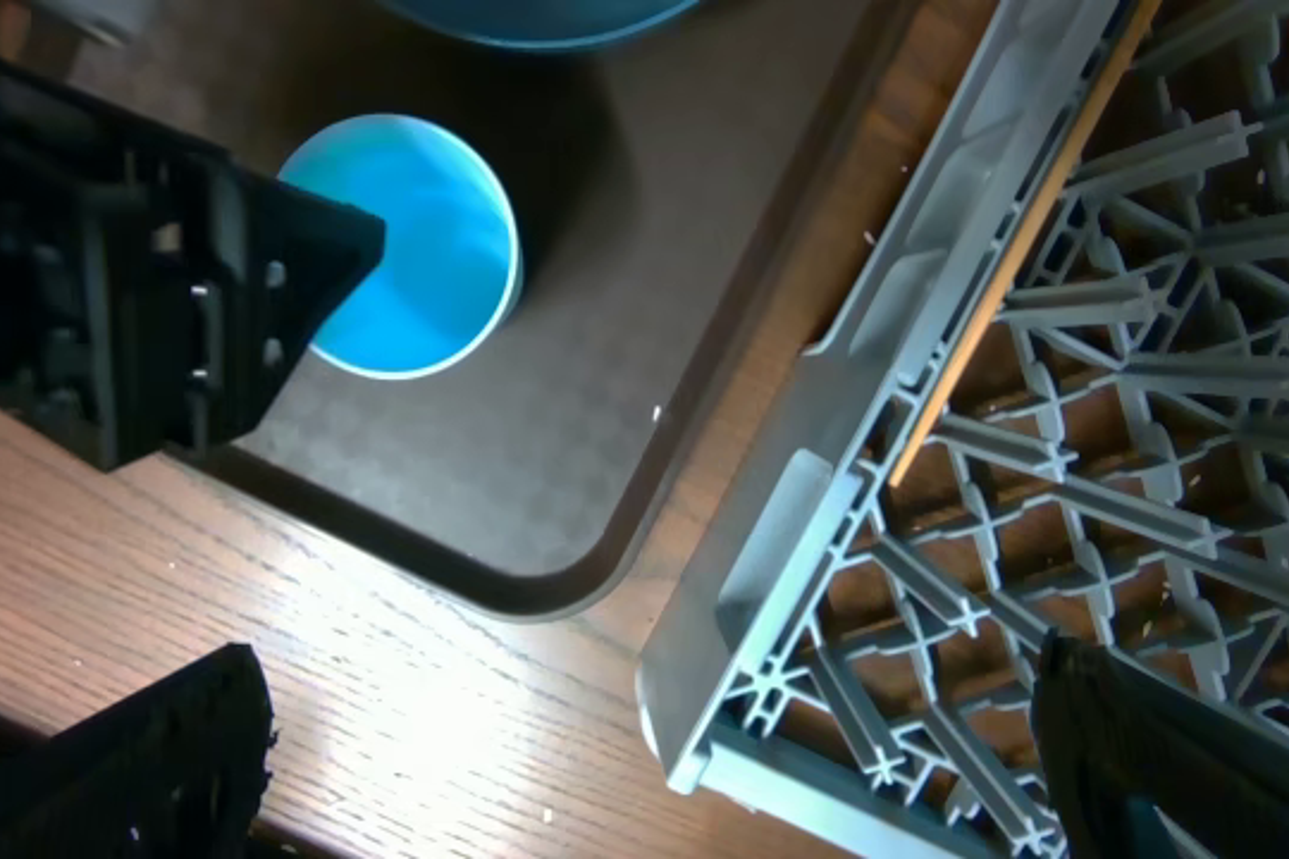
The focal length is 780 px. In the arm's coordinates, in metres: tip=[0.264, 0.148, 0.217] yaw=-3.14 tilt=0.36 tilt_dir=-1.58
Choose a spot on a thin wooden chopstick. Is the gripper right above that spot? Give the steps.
Thin wooden chopstick: pixel (1006, 275)
Where the gripper would land: (634, 475)
Gap right in the image ≈ 0.108 m
Gap up in the image ≈ 0.071 m
Image right, in the arm's axes = (cos(yaw), sin(yaw)) = (cos(-3.14), sin(-3.14)) = (-1.000, -0.002)
Image up, in the arm's axes = (-sin(yaw), cos(yaw)) = (0.002, -1.000)
Move = gap right × image right + gap up × image up = 0.108 × (-1.000, -0.002) + 0.071 × (0.002, -1.000) = (-0.108, -0.071) m
Goal = tip + move = (0.264, 0.148) + (-0.108, -0.071) = (0.156, 0.077) m
Length of the move = √((-0.108)² + (-0.071)²) = 0.129 m
Lined up (within 0.02 m)? 0.129 ≥ 0.02, so no
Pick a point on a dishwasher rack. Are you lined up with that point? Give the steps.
Dishwasher rack: pixel (1072, 478)
Where the gripper would land: (634, 475)
Gap right in the image ≈ 0.172 m
Gap up in the image ≈ 0.002 m
Image right, in the arm's axes = (cos(yaw), sin(yaw)) = (cos(-3.14), sin(-3.14)) = (-1.000, -0.002)
Image up, in the arm's axes = (-sin(yaw), cos(yaw)) = (0.002, -1.000)
Move = gap right × image right + gap up × image up = 0.172 × (-1.000, -0.002) + 0.002 × (0.002, -1.000) = (-0.172, -0.002) m
Goal = tip + move = (0.264, 0.148) + (-0.172, -0.002) = (0.092, 0.146) m
Length of the move = √((-0.172)² + (-0.002)²) = 0.172 m
Lined up (within 0.02 m)? 0.172 ≥ 0.02, so no
